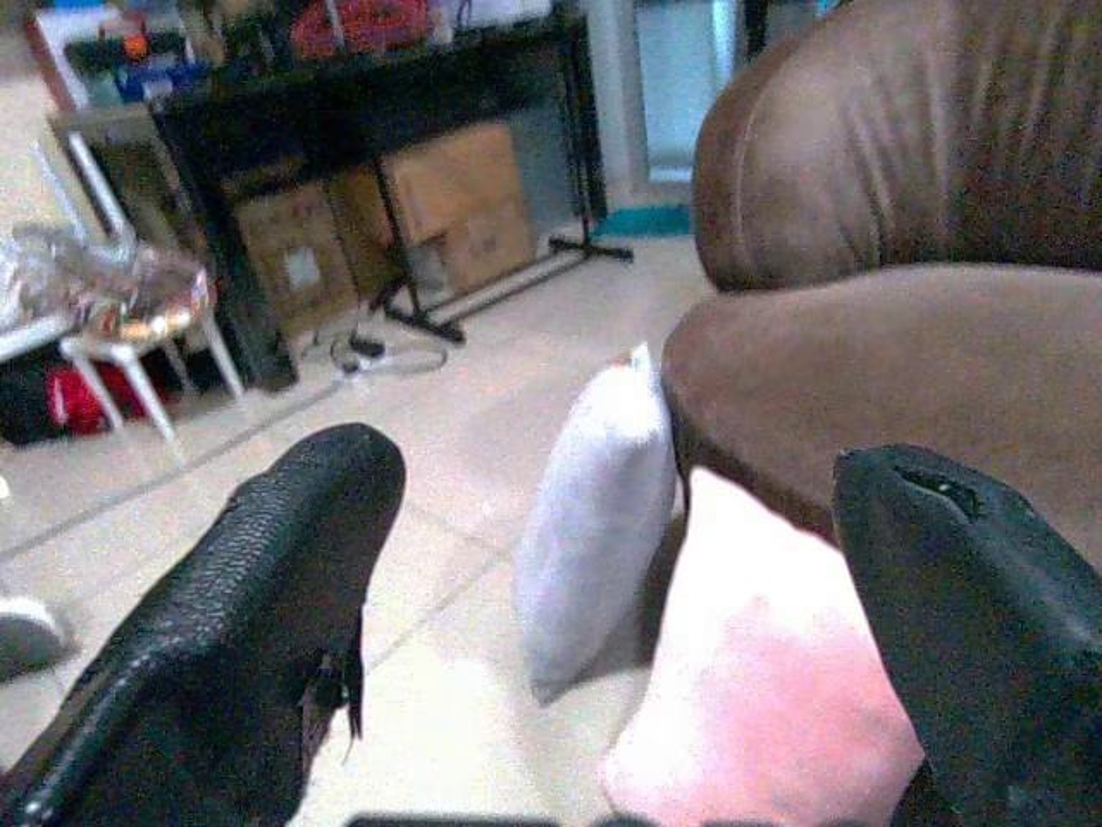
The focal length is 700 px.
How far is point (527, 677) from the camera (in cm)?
94.6
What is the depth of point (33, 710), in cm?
102.6
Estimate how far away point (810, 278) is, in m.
0.923
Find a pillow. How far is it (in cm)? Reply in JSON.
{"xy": [603, 509], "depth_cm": 79.2}
